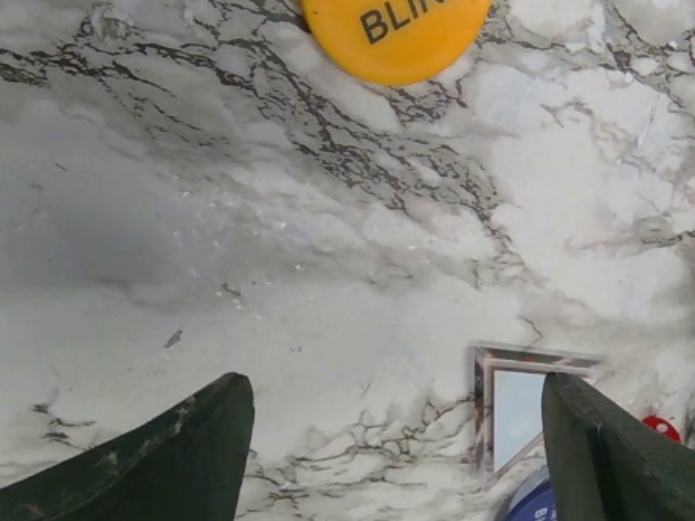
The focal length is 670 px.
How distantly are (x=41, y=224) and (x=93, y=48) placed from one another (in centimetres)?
4.0

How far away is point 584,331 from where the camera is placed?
24.5 cm

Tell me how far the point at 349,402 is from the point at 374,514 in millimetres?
61

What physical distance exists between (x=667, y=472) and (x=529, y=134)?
0.421ft

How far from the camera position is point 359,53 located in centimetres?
15.9

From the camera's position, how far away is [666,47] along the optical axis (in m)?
0.196

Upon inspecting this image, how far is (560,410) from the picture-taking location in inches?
4.82

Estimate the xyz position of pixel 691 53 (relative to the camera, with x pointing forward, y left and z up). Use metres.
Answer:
(0.200, -0.107, 0.065)

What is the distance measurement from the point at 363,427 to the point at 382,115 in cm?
10.6

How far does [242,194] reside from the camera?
0.169 metres

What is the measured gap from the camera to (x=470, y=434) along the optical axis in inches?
9.78

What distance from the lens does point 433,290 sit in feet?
0.680

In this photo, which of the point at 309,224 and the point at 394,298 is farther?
the point at 394,298

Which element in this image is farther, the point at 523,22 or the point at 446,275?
the point at 446,275

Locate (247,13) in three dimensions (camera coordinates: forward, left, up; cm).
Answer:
(15.0, 2.1, 5.2)

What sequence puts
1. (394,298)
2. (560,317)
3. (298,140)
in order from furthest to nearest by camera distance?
(560,317) > (394,298) > (298,140)

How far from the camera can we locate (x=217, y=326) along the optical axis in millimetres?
185

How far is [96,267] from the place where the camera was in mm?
165

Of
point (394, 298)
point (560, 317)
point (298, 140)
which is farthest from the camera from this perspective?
point (560, 317)

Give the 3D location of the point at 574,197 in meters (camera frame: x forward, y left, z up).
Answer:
(0.211, -0.074, 0.020)

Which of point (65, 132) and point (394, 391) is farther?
point (394, 391)

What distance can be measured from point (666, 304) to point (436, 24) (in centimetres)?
16.2

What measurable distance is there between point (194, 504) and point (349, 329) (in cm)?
9.7
